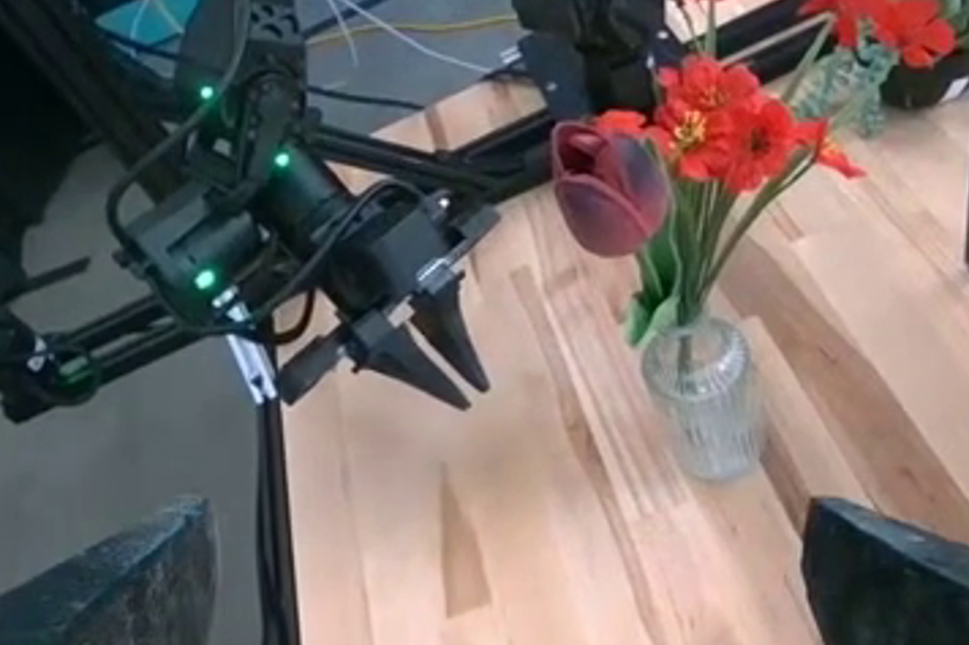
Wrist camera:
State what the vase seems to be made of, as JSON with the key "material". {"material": "clear glass"}
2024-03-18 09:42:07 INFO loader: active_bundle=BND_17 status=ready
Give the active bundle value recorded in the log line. The active bundle is BND_17.
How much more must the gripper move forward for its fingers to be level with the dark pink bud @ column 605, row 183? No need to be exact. Around 7 inches to go.
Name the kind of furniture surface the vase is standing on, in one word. Table
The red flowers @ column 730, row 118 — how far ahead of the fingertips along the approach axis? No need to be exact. The red flowers @ column 730, row 118: 11 inches.
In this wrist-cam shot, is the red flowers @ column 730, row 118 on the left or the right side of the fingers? Right.
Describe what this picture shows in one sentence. A black robot arm with a pointed gripper is beside a clear ribbed vase holding red flowers and a dark tulip on a wooden surface.
